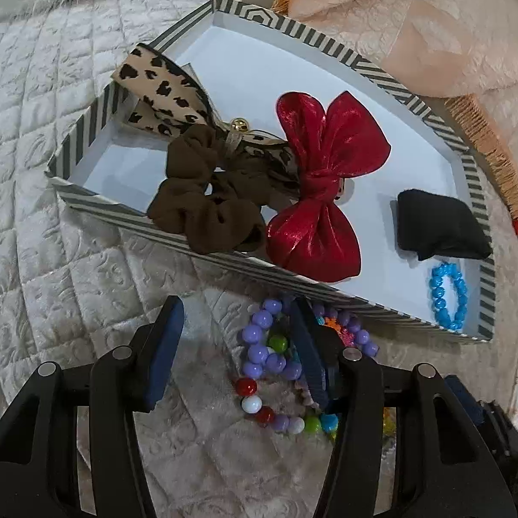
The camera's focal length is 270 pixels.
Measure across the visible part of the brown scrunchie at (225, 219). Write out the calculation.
True span ≈ 4.4 cm
Edges: (166, 165), (264, 230)
Span in pixels = √((264 − 166)² + (230 − 165)²) = 118 px
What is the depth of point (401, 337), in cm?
14.9
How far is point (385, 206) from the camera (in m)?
0.175
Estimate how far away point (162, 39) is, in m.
0.128
